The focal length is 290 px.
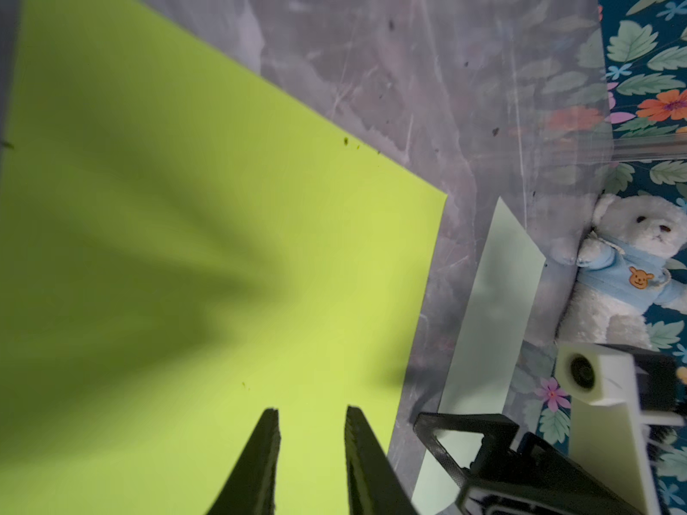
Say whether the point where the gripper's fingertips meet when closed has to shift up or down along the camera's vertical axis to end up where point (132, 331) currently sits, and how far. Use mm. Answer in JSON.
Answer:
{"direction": "up", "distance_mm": 28}

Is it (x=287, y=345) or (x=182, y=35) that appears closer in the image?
(x=182, y=35)

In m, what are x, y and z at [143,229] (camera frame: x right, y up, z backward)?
(-0.064, 0.008, -0.086)

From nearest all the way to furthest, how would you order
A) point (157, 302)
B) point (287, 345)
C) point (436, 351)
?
point (157, 302) → point (287, 345) → point (436, 351)

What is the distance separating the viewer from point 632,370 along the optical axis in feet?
0.558

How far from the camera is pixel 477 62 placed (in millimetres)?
211

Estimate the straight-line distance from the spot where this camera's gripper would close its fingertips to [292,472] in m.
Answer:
0.081

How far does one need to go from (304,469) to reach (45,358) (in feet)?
0.433

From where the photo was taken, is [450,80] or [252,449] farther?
[450,80]

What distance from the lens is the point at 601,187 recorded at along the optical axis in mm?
645

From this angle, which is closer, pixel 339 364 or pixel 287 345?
pixel 287 345

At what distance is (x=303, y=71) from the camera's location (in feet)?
0.381

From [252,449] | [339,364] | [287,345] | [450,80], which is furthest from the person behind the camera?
[450,80]

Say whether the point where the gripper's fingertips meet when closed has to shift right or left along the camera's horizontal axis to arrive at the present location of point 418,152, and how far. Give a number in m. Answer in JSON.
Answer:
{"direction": "right", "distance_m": 0.054}

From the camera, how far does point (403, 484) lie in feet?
0.816

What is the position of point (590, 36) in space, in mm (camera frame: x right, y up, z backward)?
(307, 260, -394)

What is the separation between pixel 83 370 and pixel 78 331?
1.2 cm

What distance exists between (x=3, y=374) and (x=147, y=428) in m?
0.045

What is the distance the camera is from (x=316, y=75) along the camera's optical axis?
0.120 m

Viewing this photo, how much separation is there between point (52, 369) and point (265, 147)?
0.311ft

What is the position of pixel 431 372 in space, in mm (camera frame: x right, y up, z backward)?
(72, -90, -247)

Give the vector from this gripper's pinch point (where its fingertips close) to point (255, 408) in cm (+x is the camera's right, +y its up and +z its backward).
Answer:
(-3.1, -1.4, -3.3)

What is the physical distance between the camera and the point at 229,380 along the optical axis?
11.6 cm

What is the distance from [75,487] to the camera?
0.083 metres

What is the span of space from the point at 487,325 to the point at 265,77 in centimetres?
31.5

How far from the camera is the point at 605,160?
0.622 m
